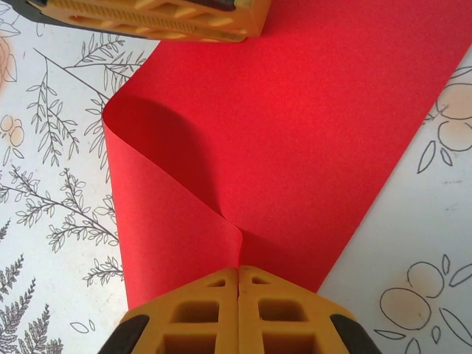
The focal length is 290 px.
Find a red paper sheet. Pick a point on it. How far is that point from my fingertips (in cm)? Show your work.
Where the fingertips would meet: at (238, 282), depth ≈ 9.4 cm
Red paper sheet: at (254, 149), depth ≈ 9.9 cm
Ahead = object depth - fingertip depth = 9.9 - 9.4 = 0.5 cm
Right of the fingertips ≈ 0.6 cm
Down from the fingertips ≈ -4.3 cm
Total distance = √(ahead² + right² + down²) = √(0.5² + 0.6² + (-4.3)²) = 4.4 cm
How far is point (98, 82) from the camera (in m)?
0.125
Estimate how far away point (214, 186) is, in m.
0.103
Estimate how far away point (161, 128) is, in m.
0.111
